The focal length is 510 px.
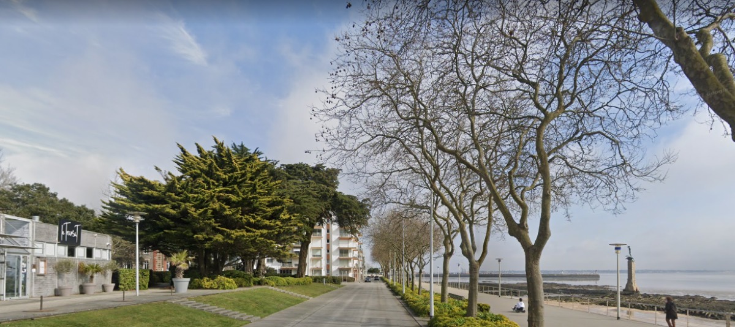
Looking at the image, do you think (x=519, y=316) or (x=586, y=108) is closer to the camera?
(x=586, y=108)

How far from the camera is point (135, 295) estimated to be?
97.5 ft

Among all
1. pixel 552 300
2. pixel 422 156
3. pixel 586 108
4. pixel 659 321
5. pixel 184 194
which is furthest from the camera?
pixel 552 300

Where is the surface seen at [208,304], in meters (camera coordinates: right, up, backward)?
(-8.18, -7.23, -26.38)

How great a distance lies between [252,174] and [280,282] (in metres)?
11.4

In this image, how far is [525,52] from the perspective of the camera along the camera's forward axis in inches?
482

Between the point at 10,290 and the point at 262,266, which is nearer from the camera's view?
the point at 10,290

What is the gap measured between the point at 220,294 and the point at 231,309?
4212 millimetres

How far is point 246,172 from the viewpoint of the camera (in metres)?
43.2

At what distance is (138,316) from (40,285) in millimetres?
11716

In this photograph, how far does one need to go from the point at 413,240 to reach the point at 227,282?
673 inches

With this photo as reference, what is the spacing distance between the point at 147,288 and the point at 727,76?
129ft

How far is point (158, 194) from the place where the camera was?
130 feet

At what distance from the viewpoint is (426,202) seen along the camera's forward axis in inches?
1182

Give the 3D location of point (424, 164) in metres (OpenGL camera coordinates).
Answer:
(2.65, -0.04, -23.75)

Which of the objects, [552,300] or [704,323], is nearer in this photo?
[704,323]

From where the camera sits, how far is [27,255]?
26.4 metres

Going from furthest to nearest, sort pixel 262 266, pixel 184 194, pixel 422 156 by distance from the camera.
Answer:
1. pixel 262 266
2. pixel 184 194
3. pixel 422 156

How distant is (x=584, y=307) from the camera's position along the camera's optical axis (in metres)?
40.8

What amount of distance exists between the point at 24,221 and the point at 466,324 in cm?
2318

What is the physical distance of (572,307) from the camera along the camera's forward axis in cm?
3728

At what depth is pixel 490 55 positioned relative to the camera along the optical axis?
40.6 ft

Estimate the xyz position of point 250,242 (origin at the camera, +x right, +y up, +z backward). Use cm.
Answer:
(-959, -652, -4216)
